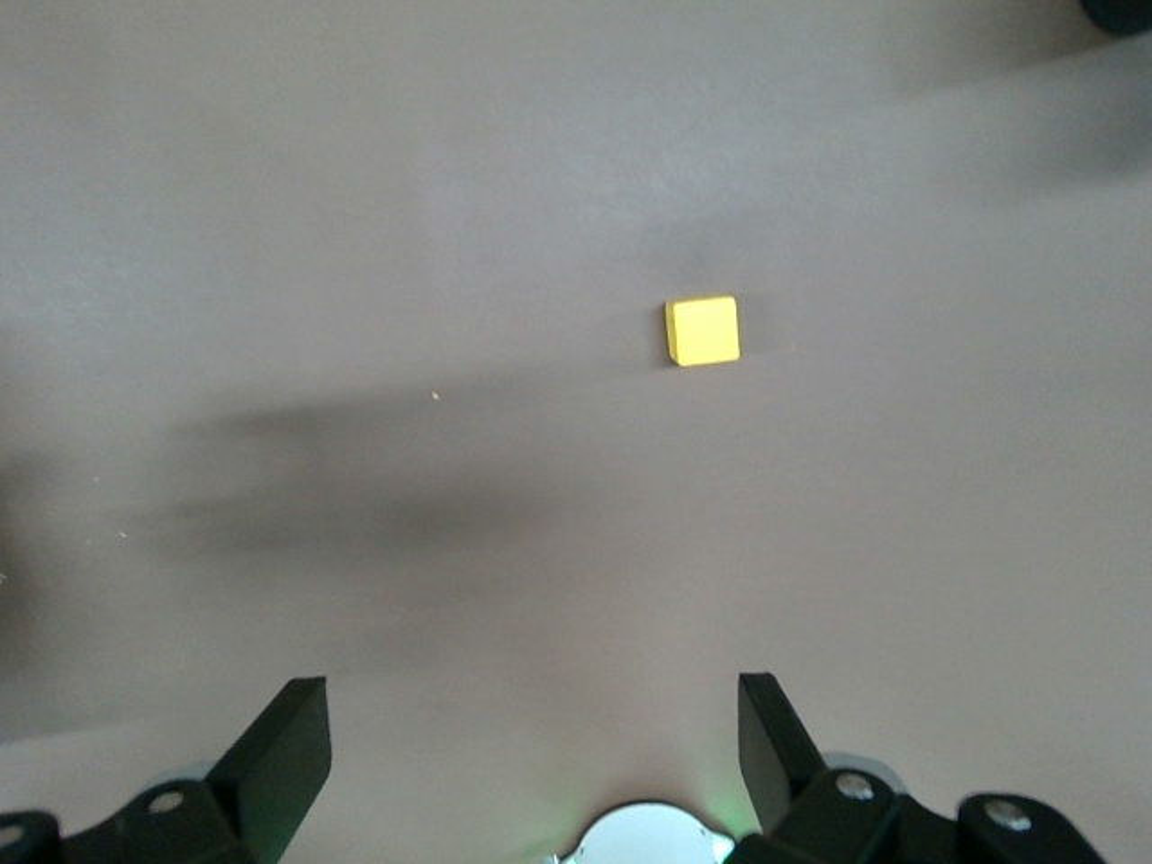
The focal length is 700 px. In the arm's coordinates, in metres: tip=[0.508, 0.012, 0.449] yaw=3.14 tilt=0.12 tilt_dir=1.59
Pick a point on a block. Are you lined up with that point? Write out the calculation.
Block: pixel (701, 332)
Going straight down, the gripper lands at: (561, 383)
Offset right in the picture ~ 0.112 m
Offset up in the picture ~ 0.047 m
Picture right, in the arm's axes = (cos(yaw), sin(yaw)) = (cos(3.14), sin(3.14)) = (-1.000, 0.002)
Picture up, in the arm's axes = (-sin(yaw), cos(yaw)) = (-0.002, -1.000)
Move = offset right * picture right + offset up * picture up = 0.112 * (-1.000, 0.002) + 0.047 * (-0.002, -1.000) = (-0.112, -0.047) m
New position = tip + move = (0.508, 0.012) + (-0.112, -0.047) = (0.396, -0.035) m
Length of the move = sqrt((-0.112)**2 + (-0.047)**2) = 0.121 m
Lined up (within 0.02 m)? 0.121 >= 0.02, so no
